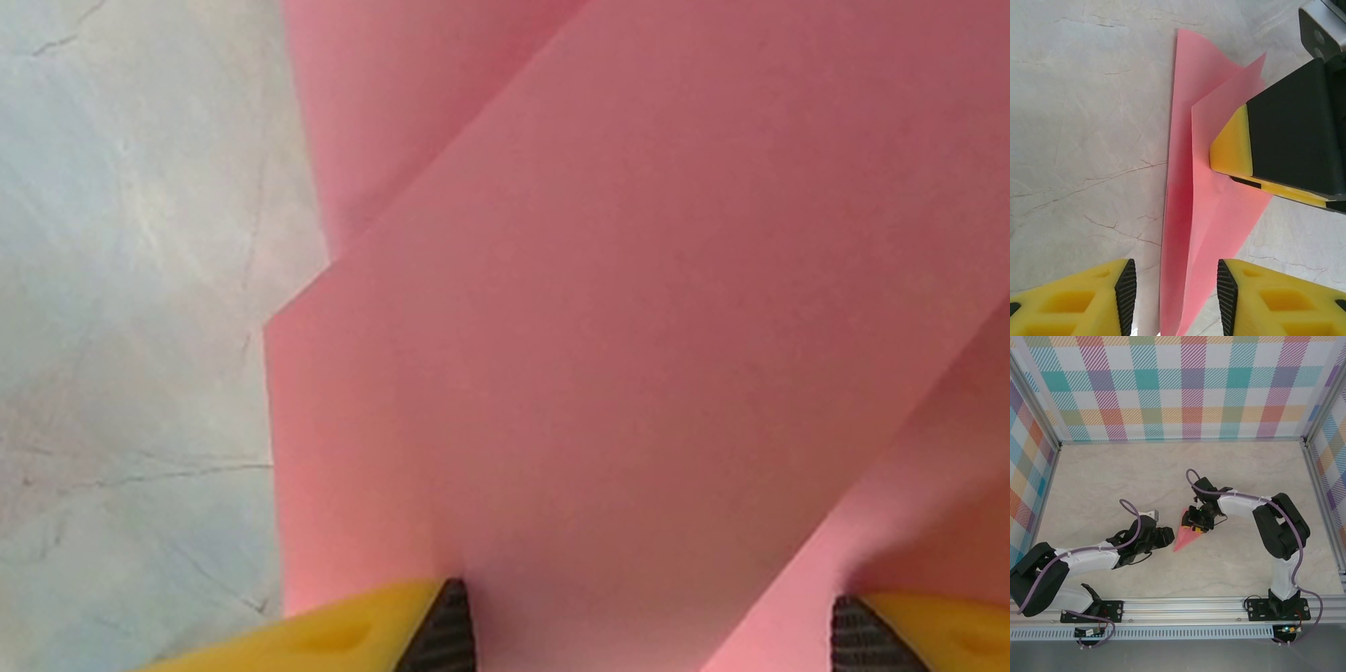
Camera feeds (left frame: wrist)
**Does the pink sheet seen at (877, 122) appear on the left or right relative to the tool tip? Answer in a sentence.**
From the hand's current position, the pink sheet seen at (877, 122) is to the right.

